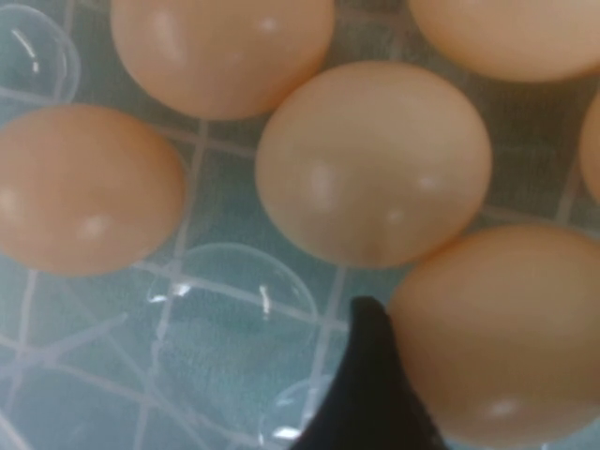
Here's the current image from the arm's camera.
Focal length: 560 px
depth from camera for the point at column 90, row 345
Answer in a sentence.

The point at column 90, row 345 lies at roughly 0.182 m from the camera.

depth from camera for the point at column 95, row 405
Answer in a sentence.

The point at column 95, row 405 lies at roughly 0.184 m from the camera.

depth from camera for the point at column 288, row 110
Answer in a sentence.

The point at column 288, row 110 lies at roughly 0.118 m from the camera.

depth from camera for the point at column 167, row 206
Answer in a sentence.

The point at column 167, row 206 lies at roughly 0.140 m from the camera.

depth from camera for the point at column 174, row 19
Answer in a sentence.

The point at column 174, row 19 lies at roughly 0.114 m from the camera.

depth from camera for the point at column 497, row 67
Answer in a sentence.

The point at column 497, row 67 lies at roughly 0.112 m from the camera.

